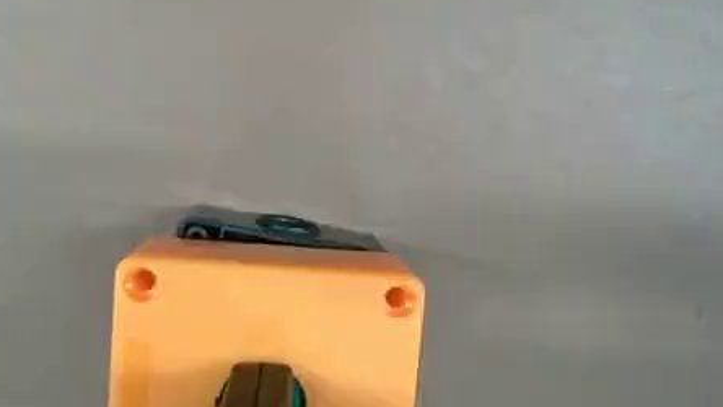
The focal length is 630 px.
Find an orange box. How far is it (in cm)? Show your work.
Position in the image: (202, 306)
Edges: (113, 349), (417, 366)
Size in the image = sqrt((417 - 113)**2 + (366 - 349)**2) = 304 px
Physical size ~ 7.8 cm
Distance = focal length * physical size / size in the image = 630 * 7.8 / 304 = 16.2 cm
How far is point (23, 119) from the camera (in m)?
0.225
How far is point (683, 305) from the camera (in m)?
0.243
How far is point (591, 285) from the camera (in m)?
0.240
